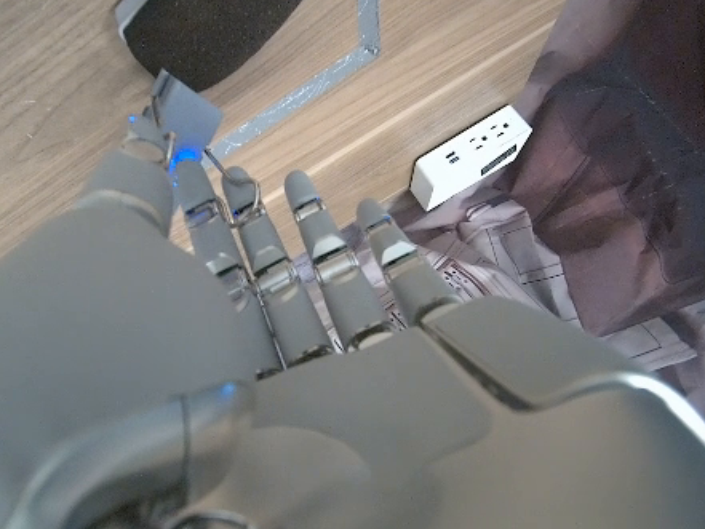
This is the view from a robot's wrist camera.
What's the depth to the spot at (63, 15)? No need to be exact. 16 centimeters
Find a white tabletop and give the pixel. I don't see the white tabletop anywhere in the frame.
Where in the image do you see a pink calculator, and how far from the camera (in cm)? I'd need a view that shows the pink calculator, and this one doesn't.
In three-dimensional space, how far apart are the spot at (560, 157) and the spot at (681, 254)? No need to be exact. 18 centimeters
